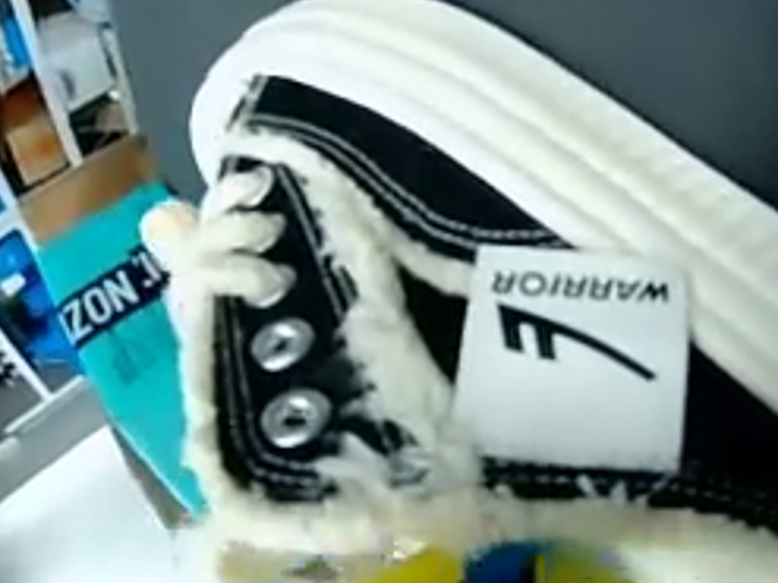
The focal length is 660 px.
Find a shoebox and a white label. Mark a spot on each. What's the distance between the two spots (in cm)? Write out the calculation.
Shoebox: pixel (133, 338), depth ≈ 44.8 cm
White label: pixel (574, 354), depth ≈ 10.4 cm
Difference in the image plane ≈ 28.3 cm
Depth difference = 44.8 - 10.4 = 34.4 cm
Distance = √(difference in the image plane² + depth difference²) = √(28.3² + 34.4²) = 44.5 cm
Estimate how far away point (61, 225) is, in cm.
200.7
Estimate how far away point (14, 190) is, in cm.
238.9
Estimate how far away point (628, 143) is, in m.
0.125
